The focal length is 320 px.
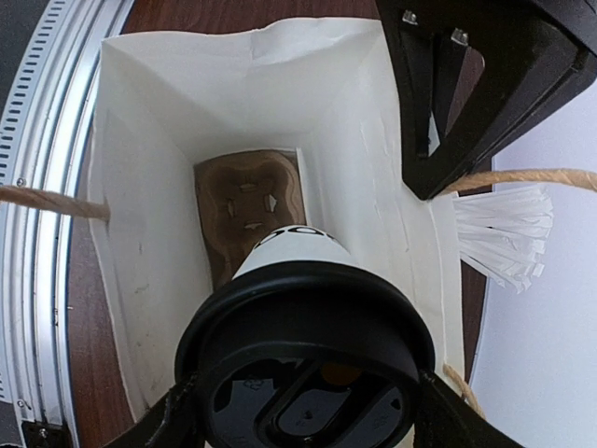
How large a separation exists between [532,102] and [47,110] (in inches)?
16.99

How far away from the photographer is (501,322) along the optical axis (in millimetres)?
547

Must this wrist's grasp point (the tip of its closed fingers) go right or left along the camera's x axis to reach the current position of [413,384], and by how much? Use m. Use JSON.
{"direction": "right", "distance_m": 0.029}

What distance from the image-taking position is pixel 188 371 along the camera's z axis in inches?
3.47

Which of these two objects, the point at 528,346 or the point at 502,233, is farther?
the point at 528,346

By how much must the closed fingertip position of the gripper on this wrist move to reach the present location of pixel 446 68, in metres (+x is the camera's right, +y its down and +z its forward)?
(0.051, -0.111, 0.007)

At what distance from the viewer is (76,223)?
29.2 centimetres

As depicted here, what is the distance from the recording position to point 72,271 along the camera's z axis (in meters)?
0.289

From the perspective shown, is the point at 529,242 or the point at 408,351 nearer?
the point at 408,351

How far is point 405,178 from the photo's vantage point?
119 millimetres

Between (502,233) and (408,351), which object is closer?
(408,351)

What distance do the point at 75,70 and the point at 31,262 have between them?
23.4cm

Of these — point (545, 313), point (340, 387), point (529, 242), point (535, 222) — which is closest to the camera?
point (340, 387)

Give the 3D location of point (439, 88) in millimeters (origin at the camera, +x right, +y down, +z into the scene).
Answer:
(50, -49, 102)

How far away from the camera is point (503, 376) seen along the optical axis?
0.508m

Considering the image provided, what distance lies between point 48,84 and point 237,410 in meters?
0.412

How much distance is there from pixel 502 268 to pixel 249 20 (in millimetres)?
439

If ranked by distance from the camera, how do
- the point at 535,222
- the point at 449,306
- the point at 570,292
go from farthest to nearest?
the point at 570,292, the point at 535,222, the point at 449,306

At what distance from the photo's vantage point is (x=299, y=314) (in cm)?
7.9

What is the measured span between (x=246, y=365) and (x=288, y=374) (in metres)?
0.012

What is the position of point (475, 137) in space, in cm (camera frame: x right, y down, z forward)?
(4.8, -2.4, 7.8)

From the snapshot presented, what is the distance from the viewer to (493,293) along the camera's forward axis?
22.73 inches

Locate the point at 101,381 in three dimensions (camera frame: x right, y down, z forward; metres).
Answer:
(-0.242, 0.191, 0.293)

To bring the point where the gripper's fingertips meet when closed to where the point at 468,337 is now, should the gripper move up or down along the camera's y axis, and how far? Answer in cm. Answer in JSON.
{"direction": "down", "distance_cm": 17.6}

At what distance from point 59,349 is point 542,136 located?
0.870 meters

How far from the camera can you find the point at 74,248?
0.954 ft

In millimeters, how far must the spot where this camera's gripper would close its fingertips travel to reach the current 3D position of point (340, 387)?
16
